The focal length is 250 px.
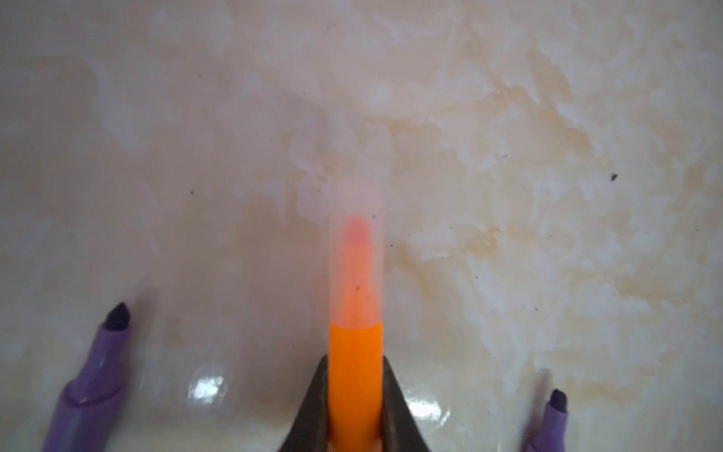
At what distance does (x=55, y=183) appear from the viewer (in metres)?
0.079

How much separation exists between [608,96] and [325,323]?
0.520 ft

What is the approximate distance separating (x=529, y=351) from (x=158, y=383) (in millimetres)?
151

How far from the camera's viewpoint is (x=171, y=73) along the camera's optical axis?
0.272 ft

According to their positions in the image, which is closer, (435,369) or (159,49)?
(159,49)

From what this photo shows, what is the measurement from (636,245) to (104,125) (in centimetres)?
22.6

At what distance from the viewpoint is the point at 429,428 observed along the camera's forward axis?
0.108 metres

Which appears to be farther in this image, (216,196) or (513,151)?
(513,151)

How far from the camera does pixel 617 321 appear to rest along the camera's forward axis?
0.409 ft

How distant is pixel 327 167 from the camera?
0.094 meters

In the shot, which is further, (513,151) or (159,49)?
(513,151)

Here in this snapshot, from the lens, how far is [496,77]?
0.105 metres

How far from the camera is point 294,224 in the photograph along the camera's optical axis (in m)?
0.093

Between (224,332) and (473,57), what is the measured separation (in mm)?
138

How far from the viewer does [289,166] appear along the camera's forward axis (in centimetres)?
9.2

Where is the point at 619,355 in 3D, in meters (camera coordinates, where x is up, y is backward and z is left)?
(-0.060, -0.126, -0.134)

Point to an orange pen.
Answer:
(355, 344)

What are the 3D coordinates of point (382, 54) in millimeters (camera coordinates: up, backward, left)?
(61, -96, -12)
